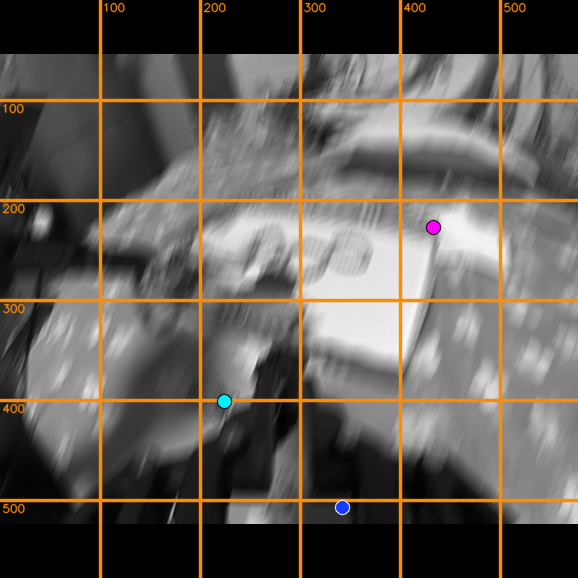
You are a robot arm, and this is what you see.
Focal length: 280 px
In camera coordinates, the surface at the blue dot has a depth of 6.1in.
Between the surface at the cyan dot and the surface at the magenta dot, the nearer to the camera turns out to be the surface at the cyan dot.
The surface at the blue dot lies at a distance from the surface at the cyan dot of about 5.4in.
